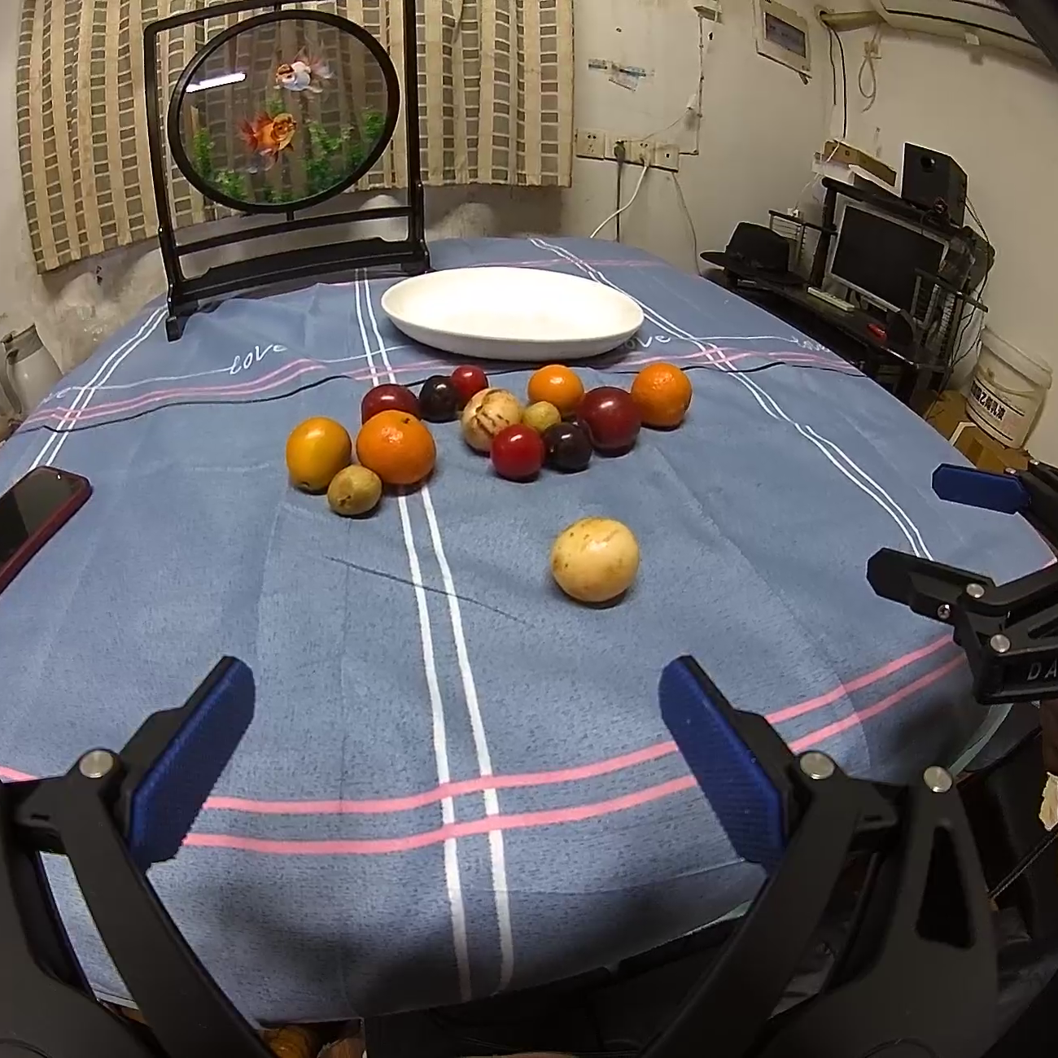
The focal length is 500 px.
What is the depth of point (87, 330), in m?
1.086
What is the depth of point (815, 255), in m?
1.196
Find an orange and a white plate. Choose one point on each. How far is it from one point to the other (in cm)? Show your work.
Orange: pixel (394, 442), depth ≈ 26.4 cm
White plate: pixel (488, 313), depth ≈ 50.0 cm
Difference across the image ≈ 18.8 cm
Depth difference = 50.0 - 26.4 = 23.6 cm
Straight-line distance = √(difference across the image² + depth difference²) = √(18.8² + 23.6²) = 30.2 cm
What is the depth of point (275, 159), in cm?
49.4
